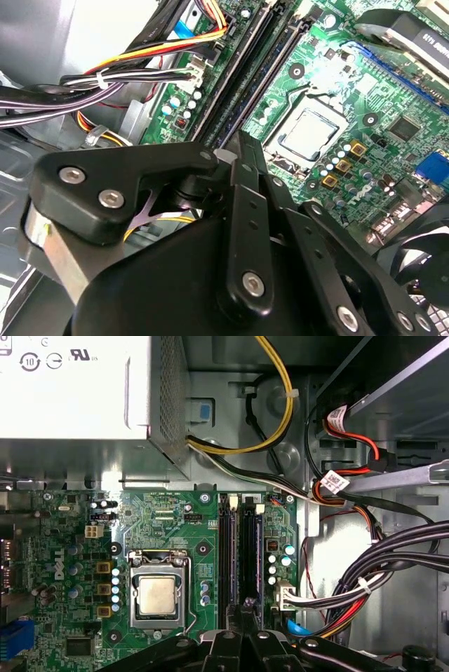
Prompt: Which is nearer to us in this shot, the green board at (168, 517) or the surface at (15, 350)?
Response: surface at (15, 350)

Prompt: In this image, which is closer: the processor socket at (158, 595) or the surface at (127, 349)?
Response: surface at (127, 349)

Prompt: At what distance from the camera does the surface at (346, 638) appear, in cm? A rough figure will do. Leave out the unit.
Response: 19

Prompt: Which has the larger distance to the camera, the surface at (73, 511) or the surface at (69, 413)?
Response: surface at (73, 511)

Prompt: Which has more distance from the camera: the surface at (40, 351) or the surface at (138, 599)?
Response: surface at (138, 599)

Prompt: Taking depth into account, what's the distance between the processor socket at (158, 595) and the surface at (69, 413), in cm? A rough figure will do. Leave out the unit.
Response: 17

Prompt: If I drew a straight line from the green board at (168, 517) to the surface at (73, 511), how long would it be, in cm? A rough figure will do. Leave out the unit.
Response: 8

